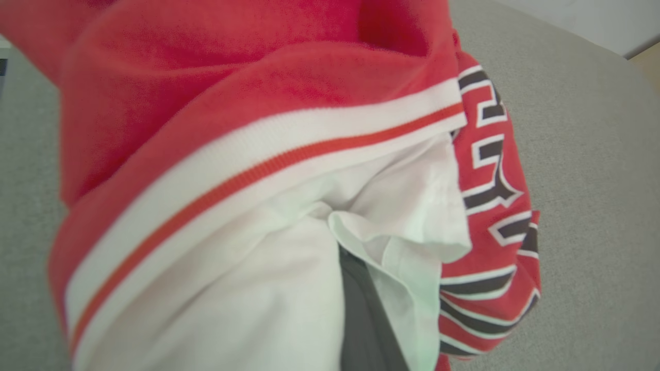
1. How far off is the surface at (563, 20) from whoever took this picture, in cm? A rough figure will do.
Approximately 45 cm
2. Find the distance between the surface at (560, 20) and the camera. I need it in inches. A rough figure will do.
Approximately 18 in
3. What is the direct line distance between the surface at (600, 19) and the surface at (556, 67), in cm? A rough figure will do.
Approximately 43 cm
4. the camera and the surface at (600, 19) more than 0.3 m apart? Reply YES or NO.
YES
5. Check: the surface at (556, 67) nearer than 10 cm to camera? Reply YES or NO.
NO
